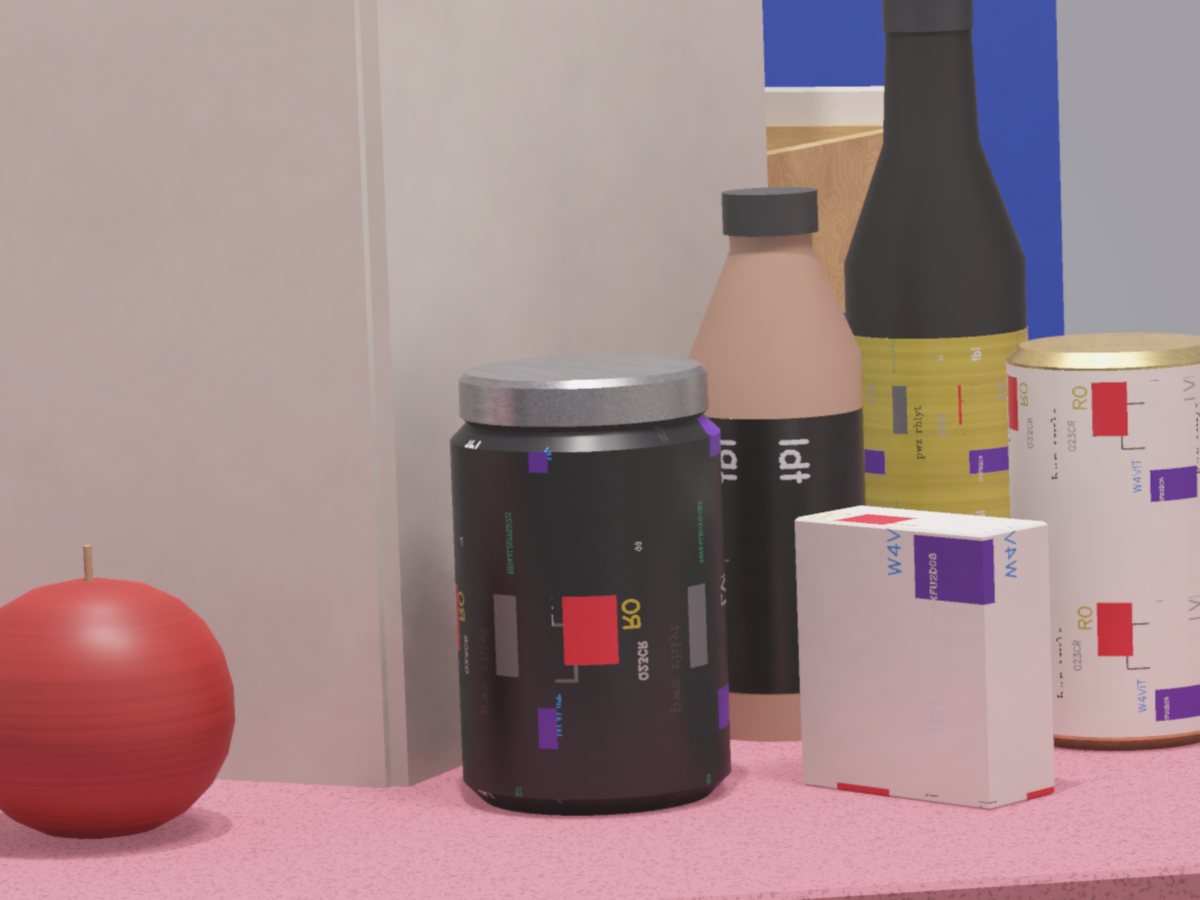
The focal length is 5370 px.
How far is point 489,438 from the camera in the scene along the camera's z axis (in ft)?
5.119

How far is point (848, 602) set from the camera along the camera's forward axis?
5.178 ft

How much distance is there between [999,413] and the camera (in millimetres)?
1757

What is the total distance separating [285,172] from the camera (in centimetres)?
160.7

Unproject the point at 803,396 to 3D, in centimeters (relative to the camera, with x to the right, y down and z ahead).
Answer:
(6.3, -1.7, 166.1)

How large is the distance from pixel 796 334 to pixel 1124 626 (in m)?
0.137

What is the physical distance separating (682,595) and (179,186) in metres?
0.204

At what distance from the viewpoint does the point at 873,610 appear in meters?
1.572

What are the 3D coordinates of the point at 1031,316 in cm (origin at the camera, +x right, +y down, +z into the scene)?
(30.6, -9.5, 381.1)

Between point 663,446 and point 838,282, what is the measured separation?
0.425 metres

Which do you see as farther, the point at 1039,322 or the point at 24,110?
the point at 1039,322

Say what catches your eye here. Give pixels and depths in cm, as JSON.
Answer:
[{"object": "box", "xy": [925, 656], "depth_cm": 156.0}, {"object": "can", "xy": [1114, 529], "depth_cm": 162.5}]

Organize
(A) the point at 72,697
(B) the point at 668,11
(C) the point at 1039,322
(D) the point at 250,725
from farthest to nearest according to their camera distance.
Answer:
(C) the point at 1039,322 → (B) the point at 668,11 → (D) the point at 250,725 → (A) the point at 72,697

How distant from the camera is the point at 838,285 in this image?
1.967m

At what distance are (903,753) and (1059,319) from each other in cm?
226.4

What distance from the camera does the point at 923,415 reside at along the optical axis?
175.1 centimetres

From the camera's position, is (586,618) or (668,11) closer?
(586,618)

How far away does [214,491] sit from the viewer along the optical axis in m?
1.631
